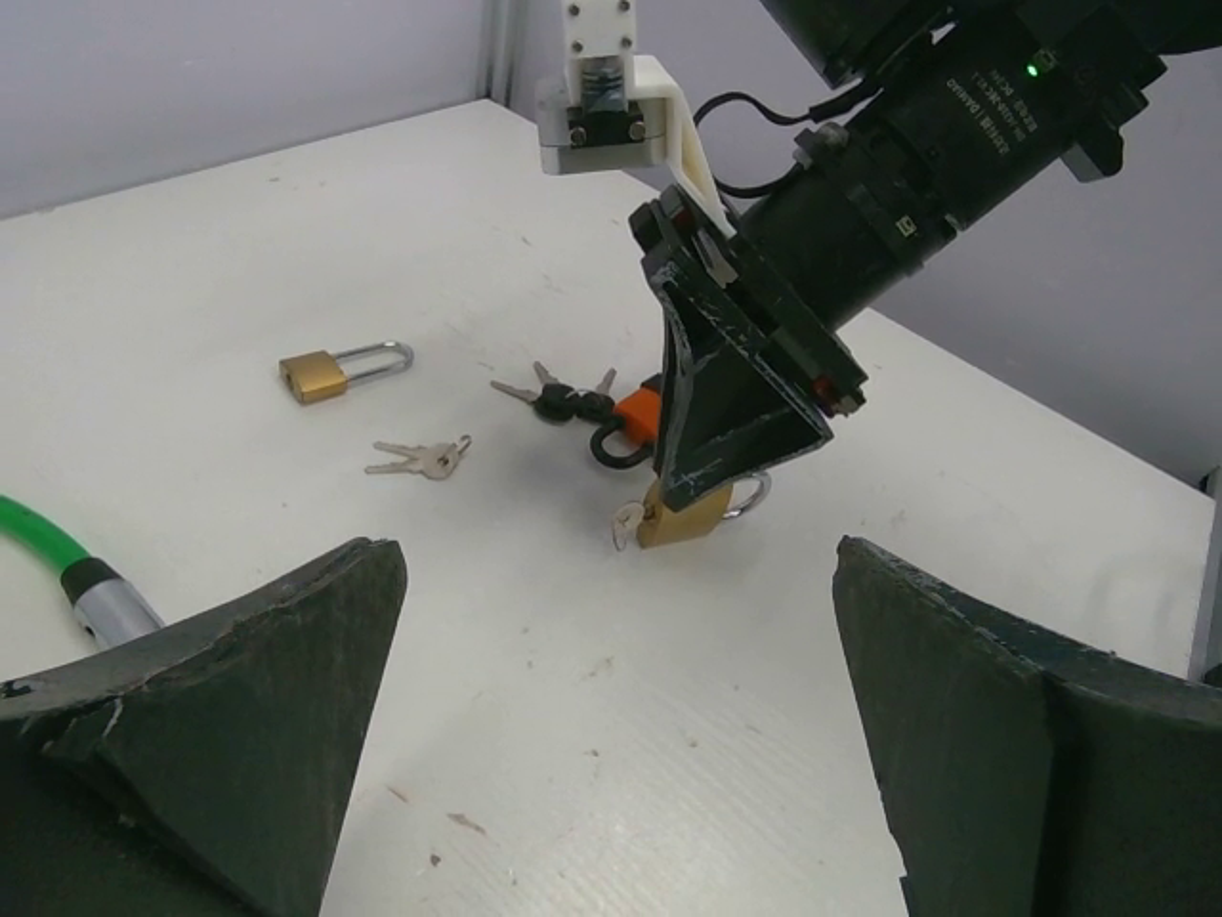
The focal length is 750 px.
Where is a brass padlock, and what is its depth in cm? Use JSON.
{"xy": [316, 377], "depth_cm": 40.6}
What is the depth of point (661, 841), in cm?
28.8
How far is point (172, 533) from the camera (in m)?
0.336
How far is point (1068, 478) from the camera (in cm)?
49.7
